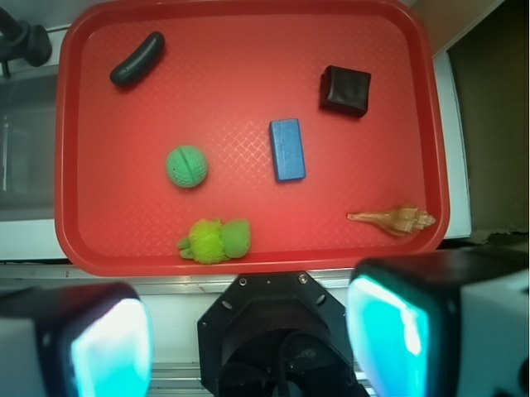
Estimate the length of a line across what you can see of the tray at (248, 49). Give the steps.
True size ≈ 40.3 cm
Opposite edges: (56, 138), (442, 138)
Size in pixels = 442 - 56 = 386 px
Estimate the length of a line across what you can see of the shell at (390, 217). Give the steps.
True size ≈ 2.7 cm
Opposite edges: (389, 209), (393, 234)
Size in pixels = √((393 - 389)² + (234 - 209)²) = 25 px
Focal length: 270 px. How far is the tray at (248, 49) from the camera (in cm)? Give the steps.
Depth = focal length · true size / size in pixels = 270 · 40.3 / 386 = 28.2 cm
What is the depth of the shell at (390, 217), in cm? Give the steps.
Depth = focal length · true size / size in pixels = 270 · 2.7 / 25 = 29.2 cm
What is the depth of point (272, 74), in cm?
29.7
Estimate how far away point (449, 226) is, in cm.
29.2
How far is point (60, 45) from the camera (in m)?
0.294
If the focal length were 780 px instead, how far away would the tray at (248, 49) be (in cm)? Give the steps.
Depth = focal length · true size / size in pixels = 780 · 40.3 / 386 = 81.4 cm
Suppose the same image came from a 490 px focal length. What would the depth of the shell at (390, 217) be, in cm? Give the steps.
Depth = focal length · true size / size in pixels = 490 · 2.7 / 25 = 52.9 cm
